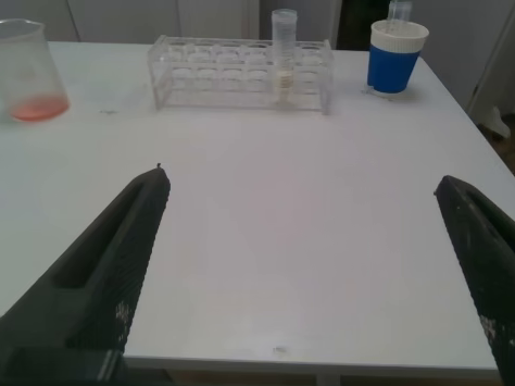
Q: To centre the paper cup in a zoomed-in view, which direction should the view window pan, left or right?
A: right
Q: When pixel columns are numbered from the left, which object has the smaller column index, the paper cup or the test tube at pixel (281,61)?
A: the test tube
